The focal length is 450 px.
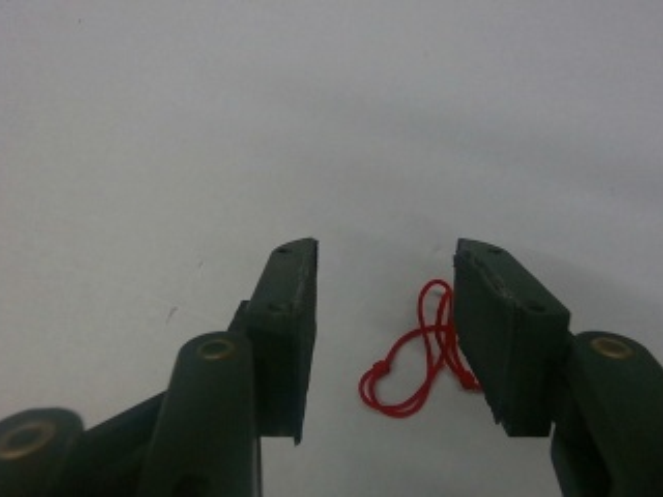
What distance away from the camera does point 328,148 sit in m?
0.16

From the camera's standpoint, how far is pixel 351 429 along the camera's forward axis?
0.438 feet

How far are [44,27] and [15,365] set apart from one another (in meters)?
0.14

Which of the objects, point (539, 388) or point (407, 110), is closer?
point (539, 388)

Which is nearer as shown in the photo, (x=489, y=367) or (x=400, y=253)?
(x=489, y=367)

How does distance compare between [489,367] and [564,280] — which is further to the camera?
[564,280]

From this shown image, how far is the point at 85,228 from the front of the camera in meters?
0.17

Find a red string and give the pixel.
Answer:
(415, 363)

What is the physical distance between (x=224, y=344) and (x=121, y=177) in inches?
4.87

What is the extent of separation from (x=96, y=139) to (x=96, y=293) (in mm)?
61

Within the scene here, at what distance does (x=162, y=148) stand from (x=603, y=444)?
0.536 feet

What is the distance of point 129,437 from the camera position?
0.06 meters

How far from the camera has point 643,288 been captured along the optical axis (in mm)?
129

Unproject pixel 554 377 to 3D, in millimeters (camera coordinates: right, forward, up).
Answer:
(36, 72, -21)

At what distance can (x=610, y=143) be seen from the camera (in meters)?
0.14

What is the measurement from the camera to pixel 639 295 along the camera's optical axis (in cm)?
12.9

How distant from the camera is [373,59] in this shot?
165 mm

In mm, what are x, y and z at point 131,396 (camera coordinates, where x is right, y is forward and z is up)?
(-65, 148, -48)
